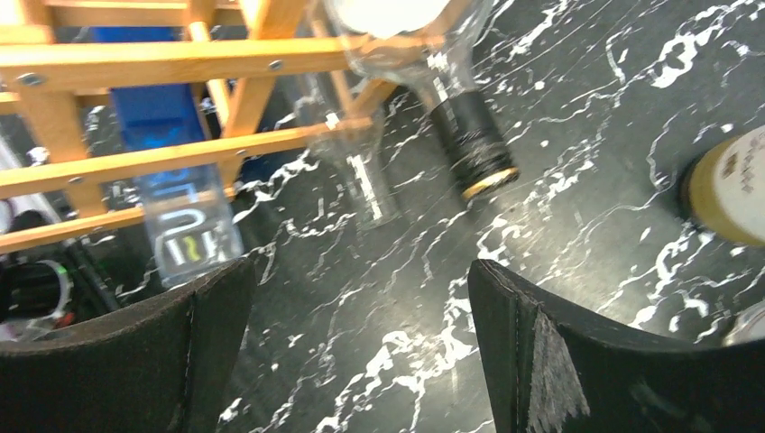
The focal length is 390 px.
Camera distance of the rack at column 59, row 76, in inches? About 6.4 inches
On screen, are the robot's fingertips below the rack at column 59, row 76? Yes
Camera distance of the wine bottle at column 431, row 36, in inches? About 7.8 inches
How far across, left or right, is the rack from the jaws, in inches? Left by 5.0 inches
